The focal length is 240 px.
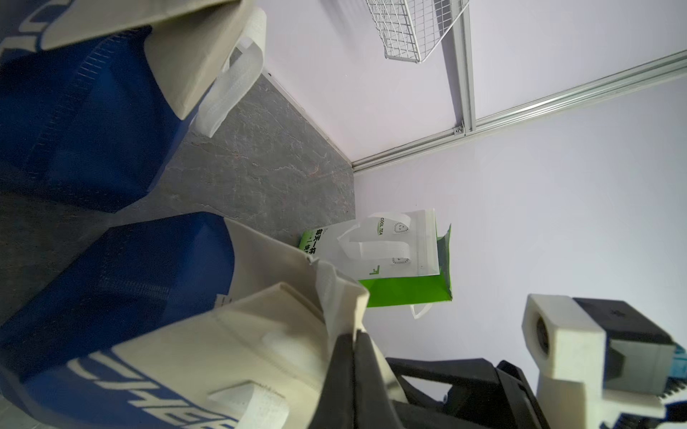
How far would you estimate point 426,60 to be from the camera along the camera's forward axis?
1.789 feet

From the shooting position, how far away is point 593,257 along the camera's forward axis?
55.5 cm

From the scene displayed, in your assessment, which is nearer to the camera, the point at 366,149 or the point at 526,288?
the point at 526,288

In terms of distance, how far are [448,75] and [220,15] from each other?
1.951 feet

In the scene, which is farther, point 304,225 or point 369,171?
point 369,171

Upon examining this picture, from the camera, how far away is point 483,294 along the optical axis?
63.2 cm

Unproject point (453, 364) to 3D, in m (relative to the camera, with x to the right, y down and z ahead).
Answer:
(0.067, 0.090, 0.151)

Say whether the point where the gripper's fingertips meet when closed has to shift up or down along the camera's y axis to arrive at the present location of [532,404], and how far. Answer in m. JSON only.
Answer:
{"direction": "down", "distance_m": 0.047}

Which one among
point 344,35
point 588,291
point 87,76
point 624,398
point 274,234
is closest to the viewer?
point 624,398

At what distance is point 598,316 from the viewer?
10.2 cm

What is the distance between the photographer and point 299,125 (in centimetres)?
59.2

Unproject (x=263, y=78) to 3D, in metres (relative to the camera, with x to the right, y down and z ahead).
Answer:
(-0.173, -0.260, 0.505)

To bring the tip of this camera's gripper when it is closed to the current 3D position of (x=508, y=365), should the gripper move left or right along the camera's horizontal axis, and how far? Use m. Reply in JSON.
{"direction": "right", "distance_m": 0.102}

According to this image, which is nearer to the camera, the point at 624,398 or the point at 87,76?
the point at 624,398

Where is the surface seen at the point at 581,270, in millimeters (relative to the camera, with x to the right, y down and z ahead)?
(545, 129, 559)

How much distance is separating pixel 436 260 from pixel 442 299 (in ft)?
0.227

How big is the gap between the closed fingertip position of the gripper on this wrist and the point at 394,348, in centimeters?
68.6

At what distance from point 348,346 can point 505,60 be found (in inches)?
27.50

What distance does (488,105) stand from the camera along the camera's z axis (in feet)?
2.200

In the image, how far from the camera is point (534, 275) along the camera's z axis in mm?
596

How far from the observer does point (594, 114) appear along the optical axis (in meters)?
0.618

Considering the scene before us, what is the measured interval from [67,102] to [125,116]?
0.025 meters

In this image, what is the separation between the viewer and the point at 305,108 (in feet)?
2.125

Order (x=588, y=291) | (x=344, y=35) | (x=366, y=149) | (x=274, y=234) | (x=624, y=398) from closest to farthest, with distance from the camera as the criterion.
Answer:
(x=624, y=398) < (x=274, y=234) < (x=344, y=35) < (x=588, y=291) < (x=366, y=149)

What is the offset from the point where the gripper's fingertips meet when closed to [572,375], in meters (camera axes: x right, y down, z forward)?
(0.095, 0.014, 0.006)

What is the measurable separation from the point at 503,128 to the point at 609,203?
29.8 centimetres

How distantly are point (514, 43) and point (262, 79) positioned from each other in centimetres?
53.7
